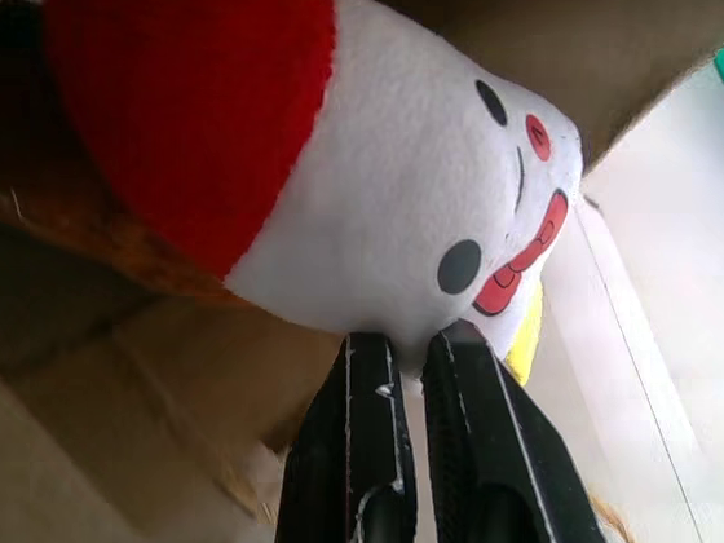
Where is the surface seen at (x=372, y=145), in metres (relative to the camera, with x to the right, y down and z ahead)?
(0.002, -0.018, 0.072)

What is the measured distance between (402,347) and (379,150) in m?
0.033

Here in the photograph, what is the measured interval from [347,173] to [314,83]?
13 millimetres

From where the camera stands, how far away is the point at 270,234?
7.5cm

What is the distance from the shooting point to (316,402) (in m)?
0.071

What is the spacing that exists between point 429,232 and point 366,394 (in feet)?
0.086

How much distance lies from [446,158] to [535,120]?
2.9 cm

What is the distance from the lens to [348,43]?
0.233 ft

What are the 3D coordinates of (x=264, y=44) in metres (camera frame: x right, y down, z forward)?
(-0.013, -0.031, 0.069)

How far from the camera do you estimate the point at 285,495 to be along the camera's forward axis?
62 mm

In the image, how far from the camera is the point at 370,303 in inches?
3.20

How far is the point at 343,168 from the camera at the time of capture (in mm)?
71

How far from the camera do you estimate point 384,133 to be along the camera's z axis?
0.072 metres

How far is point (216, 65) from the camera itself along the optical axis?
0.225 ft

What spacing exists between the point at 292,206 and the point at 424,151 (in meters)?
0.021

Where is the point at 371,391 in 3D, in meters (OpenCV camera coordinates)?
(0.001, 0.016, 0.070)

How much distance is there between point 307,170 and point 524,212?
1.61 inches

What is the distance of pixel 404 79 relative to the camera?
0.243 ft
